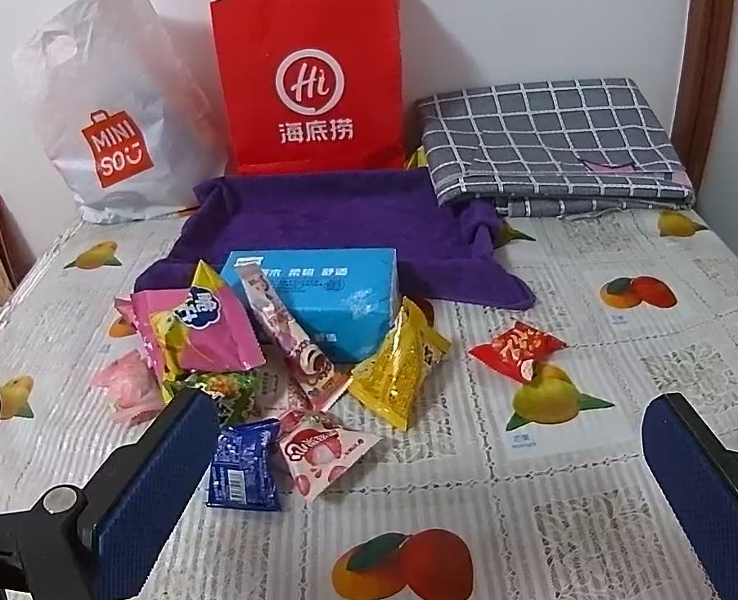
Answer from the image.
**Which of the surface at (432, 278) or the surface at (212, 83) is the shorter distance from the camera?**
Pretty sure it's the surface at (432, 278).

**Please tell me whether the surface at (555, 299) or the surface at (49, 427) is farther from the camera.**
The surface at (555, 299) is the farther one.

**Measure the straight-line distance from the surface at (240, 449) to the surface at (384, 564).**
Approximately 4.6 in.

